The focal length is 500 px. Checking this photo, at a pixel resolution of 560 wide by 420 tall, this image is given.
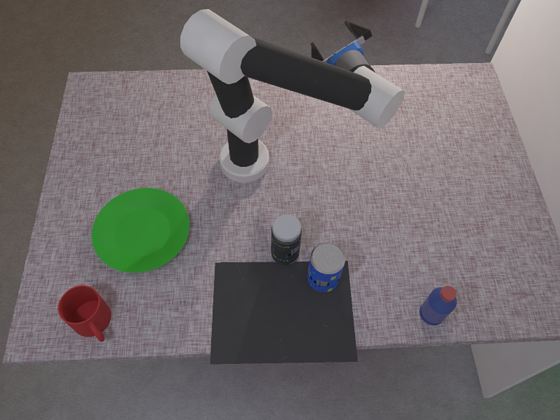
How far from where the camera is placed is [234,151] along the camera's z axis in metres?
1.225

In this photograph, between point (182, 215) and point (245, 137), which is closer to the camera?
point (245, 137)

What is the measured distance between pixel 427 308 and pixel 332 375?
0.741 meters

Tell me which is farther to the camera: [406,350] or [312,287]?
[406,350]

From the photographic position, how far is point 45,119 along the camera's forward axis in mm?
2249

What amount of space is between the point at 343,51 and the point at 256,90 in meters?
0.352

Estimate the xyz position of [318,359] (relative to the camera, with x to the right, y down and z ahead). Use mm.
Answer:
(81, 316, 1058)

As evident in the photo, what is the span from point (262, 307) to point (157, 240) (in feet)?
0.984

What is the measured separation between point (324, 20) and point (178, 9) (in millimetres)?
775

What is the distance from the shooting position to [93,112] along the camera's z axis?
1.397 metres

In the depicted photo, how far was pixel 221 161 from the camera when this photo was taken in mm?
1276

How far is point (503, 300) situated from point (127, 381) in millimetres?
1211

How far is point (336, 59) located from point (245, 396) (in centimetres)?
111.3

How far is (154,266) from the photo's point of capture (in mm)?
1140

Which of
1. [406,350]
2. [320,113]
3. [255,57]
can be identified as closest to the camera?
[255,57]

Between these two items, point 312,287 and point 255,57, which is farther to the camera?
point 312,287

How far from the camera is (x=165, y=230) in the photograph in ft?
3.957

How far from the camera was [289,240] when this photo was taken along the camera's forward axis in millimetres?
1063

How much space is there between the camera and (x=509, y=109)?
1.432 metres

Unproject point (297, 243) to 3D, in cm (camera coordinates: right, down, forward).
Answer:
(3.9, 7.4, 109.2)

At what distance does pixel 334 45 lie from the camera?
2530mm

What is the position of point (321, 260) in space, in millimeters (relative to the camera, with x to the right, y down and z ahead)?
(88, 106, 1055)

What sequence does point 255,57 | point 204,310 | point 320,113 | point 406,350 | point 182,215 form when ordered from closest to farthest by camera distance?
point 255,57 < point 204,310 < point 182,215 < point 320,113 < point 406,350
